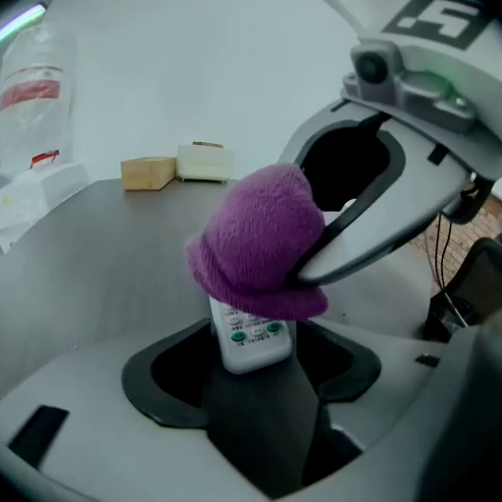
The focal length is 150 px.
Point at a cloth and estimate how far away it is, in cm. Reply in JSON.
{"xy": [269, 220], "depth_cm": 6.5}
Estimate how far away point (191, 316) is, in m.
0.110
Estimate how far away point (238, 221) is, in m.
0.068
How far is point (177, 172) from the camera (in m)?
0.458
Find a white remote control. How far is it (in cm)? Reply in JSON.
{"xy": [253, 342], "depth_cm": 8.5}
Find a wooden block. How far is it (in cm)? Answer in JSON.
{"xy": [146, 173], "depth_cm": 32.4}
